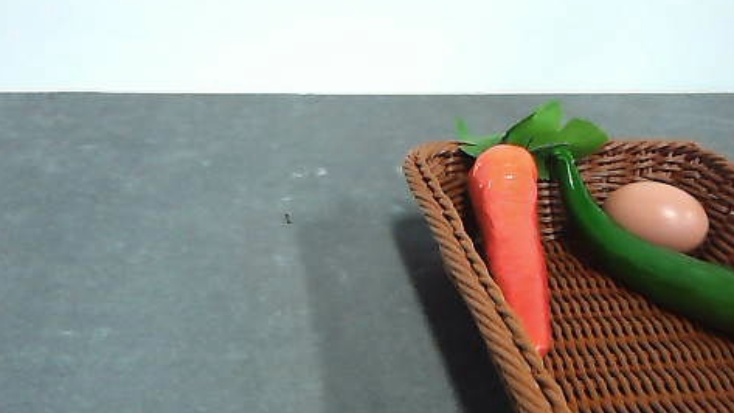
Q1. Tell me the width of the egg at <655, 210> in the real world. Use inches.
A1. 2.2in

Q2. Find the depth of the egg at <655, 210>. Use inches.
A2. 15.9in

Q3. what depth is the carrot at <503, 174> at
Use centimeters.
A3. 38.9cm

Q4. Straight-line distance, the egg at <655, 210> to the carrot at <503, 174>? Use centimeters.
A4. 9.2cm

